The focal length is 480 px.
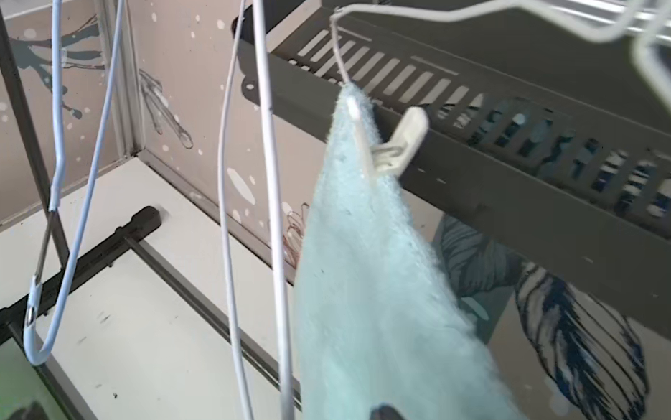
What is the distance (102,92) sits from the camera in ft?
2.498

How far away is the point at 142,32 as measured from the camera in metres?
0.700

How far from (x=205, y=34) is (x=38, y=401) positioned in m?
0.474

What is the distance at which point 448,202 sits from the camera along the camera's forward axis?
326 millimetres

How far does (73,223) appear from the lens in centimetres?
67.6

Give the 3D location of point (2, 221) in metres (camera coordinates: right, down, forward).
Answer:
(-0.558, 0.024, 0.710)

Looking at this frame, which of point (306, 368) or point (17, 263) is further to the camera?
point (17, 263)

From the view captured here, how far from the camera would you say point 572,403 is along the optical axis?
565 mm

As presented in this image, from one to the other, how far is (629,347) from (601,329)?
2.1 cm

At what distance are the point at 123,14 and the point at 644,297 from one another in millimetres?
708

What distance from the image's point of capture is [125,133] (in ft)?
2.710

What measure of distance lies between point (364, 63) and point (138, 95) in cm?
53.5

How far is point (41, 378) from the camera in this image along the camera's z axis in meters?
0.505

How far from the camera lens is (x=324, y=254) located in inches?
13.71

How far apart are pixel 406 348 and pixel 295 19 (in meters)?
0.392

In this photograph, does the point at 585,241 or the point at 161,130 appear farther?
the point at 161,130

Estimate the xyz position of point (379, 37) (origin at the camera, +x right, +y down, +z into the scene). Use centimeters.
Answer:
(3.3, -13.7, 42.1)

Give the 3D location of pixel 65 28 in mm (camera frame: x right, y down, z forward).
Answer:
(-411, -260, 648)

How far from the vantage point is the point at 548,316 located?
0.536 metres

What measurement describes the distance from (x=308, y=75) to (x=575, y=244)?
169 mm

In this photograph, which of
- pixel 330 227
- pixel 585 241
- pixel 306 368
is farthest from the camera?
pixel 306 368

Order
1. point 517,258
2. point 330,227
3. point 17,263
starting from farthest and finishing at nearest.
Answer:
point 17,263
point 517,258
point 330,227

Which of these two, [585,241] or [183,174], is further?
[183,174]
